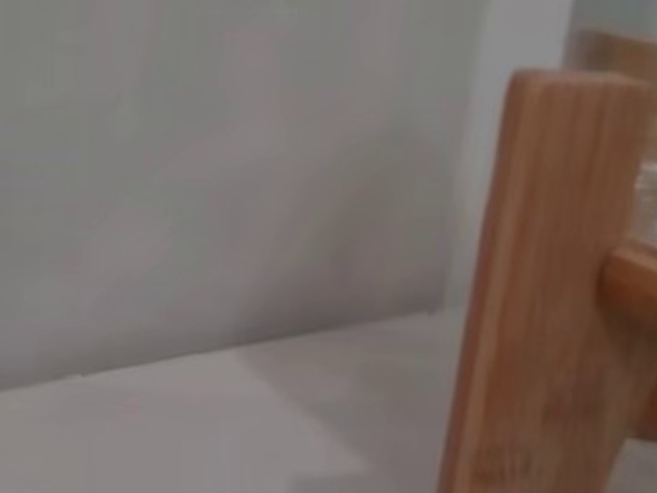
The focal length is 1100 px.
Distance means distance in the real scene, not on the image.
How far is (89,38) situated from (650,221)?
0.194 meters

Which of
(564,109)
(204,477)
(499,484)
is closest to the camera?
(564,109)

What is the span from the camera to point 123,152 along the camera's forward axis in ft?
1.281

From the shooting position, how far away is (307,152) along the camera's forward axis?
44.7 cm

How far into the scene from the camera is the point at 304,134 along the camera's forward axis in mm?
442

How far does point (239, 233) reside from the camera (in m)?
0.439

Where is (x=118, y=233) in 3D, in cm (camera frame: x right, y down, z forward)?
(-7.7, -0.5, 40.2)

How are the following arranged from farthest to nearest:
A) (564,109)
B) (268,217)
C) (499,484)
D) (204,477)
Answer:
(268,217)
(204,477)
(499,484)
(564,109)

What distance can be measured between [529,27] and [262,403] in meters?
0.229

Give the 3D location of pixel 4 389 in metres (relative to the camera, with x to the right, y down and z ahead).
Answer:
(-0.115, 0.051, 0.393)

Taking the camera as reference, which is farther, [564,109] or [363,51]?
[363,51]

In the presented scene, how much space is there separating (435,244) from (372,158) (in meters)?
0.067

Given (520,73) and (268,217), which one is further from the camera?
(268,217)

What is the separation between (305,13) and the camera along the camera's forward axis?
421mm

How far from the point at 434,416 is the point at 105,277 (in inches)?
5.13

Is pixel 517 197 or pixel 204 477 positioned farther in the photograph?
pixel 204 477

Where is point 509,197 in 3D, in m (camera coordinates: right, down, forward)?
(0.042, -0.011, 0.255)

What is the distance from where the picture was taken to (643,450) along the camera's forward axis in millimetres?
405

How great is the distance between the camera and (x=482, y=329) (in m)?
0.266

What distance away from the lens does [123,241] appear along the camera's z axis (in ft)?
1.325

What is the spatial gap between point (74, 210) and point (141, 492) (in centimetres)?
10.8

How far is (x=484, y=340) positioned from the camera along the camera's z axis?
266 millimetres

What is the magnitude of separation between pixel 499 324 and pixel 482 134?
261mm
